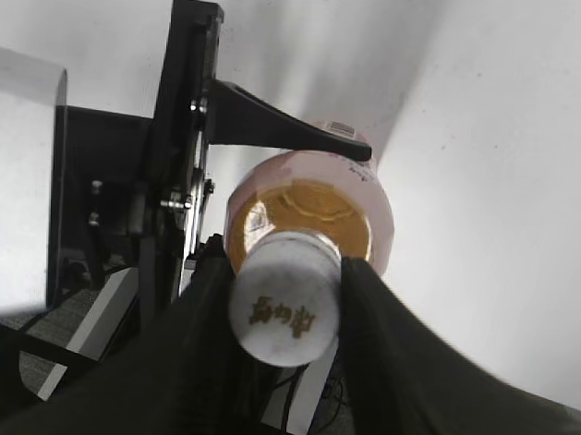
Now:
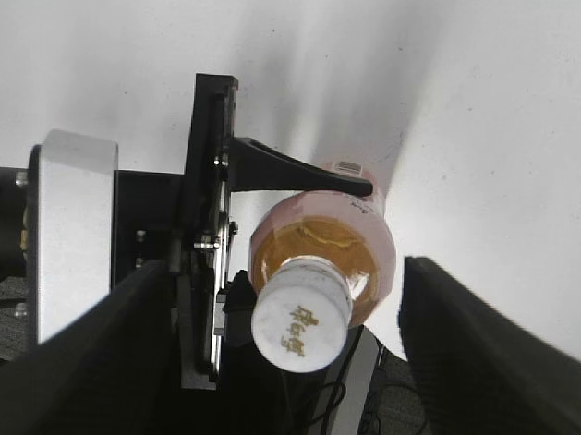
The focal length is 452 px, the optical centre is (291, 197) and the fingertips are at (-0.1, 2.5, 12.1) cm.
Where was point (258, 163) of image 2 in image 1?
[242, 113]
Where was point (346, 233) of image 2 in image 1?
[342, 202]
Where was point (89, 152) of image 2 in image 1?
[24, 76]
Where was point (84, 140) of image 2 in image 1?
[19, 61]
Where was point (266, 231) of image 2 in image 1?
[247, 194]
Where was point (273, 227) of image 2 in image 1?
[257, 190]
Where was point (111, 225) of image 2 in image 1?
[52, 171]
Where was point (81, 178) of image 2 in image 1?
[13, 107]
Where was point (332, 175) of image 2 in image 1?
[325, 134]
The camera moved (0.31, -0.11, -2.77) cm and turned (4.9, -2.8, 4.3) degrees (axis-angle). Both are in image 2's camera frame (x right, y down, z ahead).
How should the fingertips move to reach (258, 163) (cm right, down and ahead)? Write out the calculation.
Match in image 1: (242, 113)
Lens distortion: small
Without the rotation = (242, 113) rotated by (-4.9, 2.8, -4.3) degrees = (260, 156)
Disparity in y = 156 - 163 = -7 px, too small to triangulate
Estimated depth ~ 20.8 cm
Right of the camera = (x - centre x) * depth / focal length = (258 - 291) * 20.8 / 452 = -1.5 cm
Down from the camera = (y - centre y) * depth / focal length = (163 - 197) * 20.8 / 452 = -1.6 cm
From the fingertips = (right, down, depth) - fingertips = (-1.5, -1.6, 20.8) - (-0.1, 2.5, 12.1) = (-1.4, -4.1, 8.7) cm
Between the fingers? no
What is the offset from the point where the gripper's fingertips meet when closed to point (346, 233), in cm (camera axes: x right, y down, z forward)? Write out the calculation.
Match in image 1: (342, 202)
Lens distortion: small
Without the rotation = (342, 202) rotated by (-4.9, 2.8, -4.3) degrees = (366, 236)
Disparity in x = 366 - 346 = 20 px
Pixels from centre = 366 - 291 = 75 px
Depth = (focal length * move right - pixels from centre * move ahead) / disparity = (452 * 0.31 - 75 * (-2.77)) / 20 = (140.12 - (-207.75)) / 20 = 347.87 / 20 = 17.4 cm
Right of the camera = (x - centre x) * depth / focal length = (346 - 291) * 17.4 / 452 = 2.1 cm
Down from the camera = (y - centre y) * depth / focal length = (233 - 197) * 17.4 / 452 = 1.4 cm
From the fingertips = (right, down, depth) - fingertips = (2.1, 1.4, 17.4) - (-0.1, 2.5, 12.1) = (2.2, -1.1, 5.3) cm
Between the fingers? no
